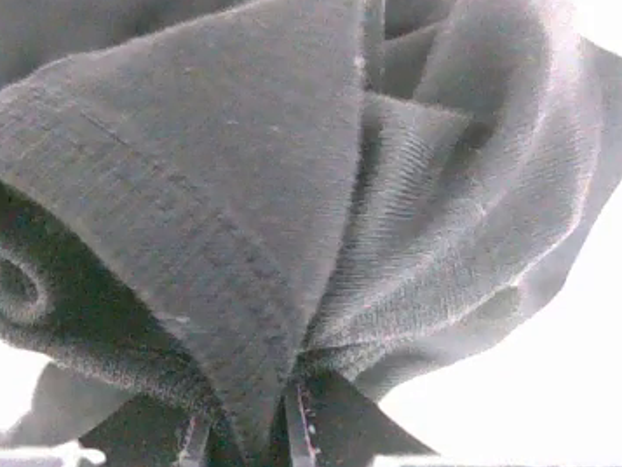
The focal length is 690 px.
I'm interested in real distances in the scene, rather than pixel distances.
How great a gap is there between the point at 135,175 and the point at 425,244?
0.175 feet

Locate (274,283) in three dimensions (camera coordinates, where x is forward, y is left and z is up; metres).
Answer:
(0.095, 0.005, -0.007)

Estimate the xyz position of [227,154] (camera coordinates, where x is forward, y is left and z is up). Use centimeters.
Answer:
(10.3, 1.3, 1.2)

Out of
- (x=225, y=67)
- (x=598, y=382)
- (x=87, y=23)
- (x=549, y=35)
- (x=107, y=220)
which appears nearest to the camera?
(x=107, y=220)

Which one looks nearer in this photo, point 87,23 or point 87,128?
point 87,128

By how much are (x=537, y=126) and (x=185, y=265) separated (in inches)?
3.19

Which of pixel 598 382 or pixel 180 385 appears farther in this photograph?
pixel 598 382

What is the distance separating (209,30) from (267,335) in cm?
5.5

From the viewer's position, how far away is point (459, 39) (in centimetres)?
14.3

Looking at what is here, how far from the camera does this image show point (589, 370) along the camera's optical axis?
11.18 inches

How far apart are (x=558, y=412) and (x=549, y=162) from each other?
181mm

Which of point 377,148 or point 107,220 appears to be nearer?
point 107,220

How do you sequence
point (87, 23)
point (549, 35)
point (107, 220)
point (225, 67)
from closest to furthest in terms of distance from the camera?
1. point (107, 220)
2. point (225, 67)
3. point (549, 35)
4. point (87, 23)

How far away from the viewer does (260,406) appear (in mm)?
92

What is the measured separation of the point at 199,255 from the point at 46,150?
2.6 cm

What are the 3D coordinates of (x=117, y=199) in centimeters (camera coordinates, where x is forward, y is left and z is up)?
(9.3, 2.7, 0.5)

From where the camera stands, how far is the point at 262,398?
0.093 metres

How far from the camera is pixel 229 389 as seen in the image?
9.0 centimetres

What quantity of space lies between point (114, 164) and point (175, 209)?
0.036 ft

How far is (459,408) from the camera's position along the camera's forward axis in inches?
11.18

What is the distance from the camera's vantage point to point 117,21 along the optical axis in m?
0.166

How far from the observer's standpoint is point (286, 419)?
0.089 meters

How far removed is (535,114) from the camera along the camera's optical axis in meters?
0.136
